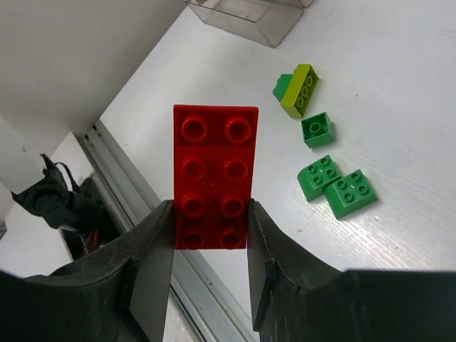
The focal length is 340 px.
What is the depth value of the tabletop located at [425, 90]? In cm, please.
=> The camera is 36.4 cm from the tabletop located at [425, 90].
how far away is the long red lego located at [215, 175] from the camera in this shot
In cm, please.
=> The camera is 13.3 cm from the long red lego located at [215, 175].
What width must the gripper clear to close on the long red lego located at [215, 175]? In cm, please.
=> About 3.1 cm across.
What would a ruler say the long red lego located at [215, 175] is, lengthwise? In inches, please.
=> It's about 2.3 in long.
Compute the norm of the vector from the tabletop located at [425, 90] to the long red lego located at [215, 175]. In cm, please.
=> Around 33.1 cm.
